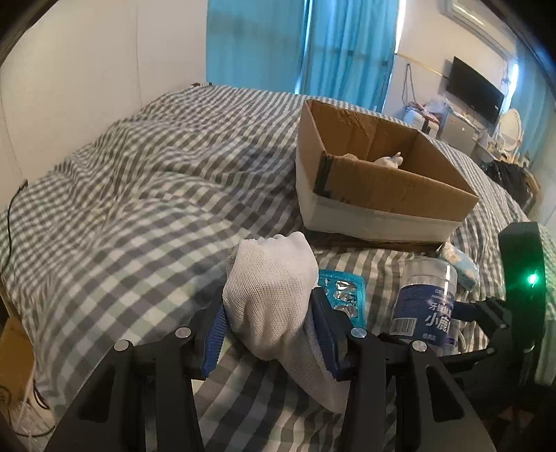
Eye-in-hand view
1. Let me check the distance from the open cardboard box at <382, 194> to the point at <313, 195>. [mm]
61 millimetres
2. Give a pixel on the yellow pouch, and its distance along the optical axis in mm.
not found
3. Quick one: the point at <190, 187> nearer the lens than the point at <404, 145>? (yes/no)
yes
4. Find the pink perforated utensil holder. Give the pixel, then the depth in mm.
not in frame
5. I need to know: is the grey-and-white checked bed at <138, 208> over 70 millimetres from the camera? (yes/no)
yes
